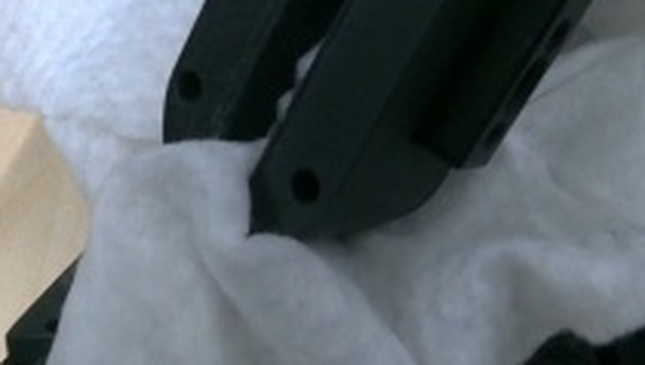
A straight line from the wipe at [345, 311] to pixel [173, 23] would be 4.9cm long.
The camera sees pixel [133, 23] at a depth of 8.9cm.
In camera coordinates, the wipe at [345, 311] has a depth of 5.7cm.
From where the picture was taken, pixel [102, 1] is about 9.2cm away.
Along the camera's viewing axis, pixel [274, 154] is 5.7cm out.
Pixel [173, 23] has a depth from the camera of 8.8cm.
From the camera's viewpoint, the closer of pixel [4, 23] and pixel [468, 105] is pixel [468, 105].
Pixel [250, 35] has a depth from the camera of 6.1cm.
